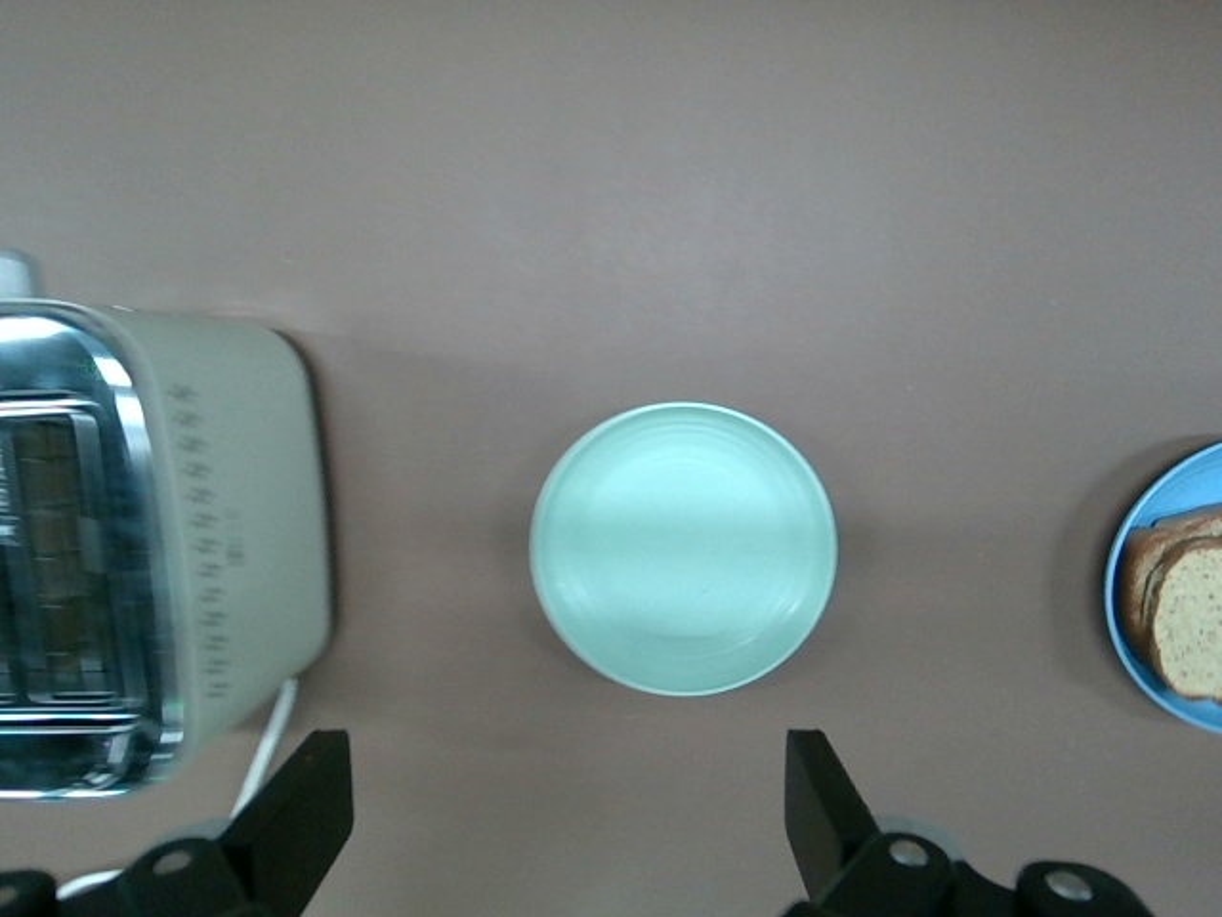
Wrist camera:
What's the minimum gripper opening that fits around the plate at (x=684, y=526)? 0.202 m
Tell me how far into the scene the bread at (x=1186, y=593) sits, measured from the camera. 0.448 m
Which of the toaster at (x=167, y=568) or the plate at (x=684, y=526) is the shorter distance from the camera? the toaster
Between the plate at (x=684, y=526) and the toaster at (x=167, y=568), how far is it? 0.303 m
